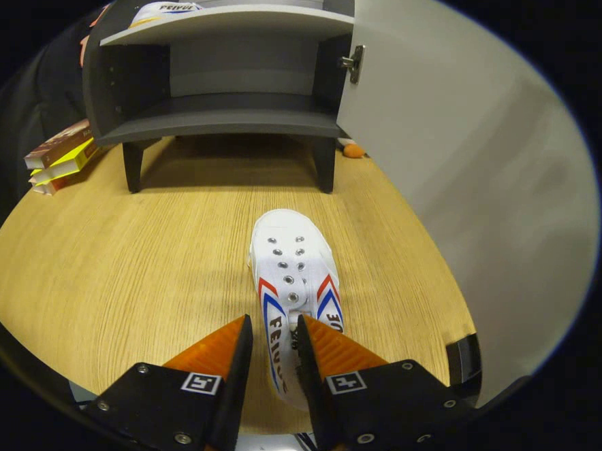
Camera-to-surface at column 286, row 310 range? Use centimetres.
15
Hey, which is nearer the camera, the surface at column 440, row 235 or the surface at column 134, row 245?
surface at column 440, row 235
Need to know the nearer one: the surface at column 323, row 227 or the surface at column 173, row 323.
surface at column 173, row 323
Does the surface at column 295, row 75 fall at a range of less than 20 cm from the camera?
Nope
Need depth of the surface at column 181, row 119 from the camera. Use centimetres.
23
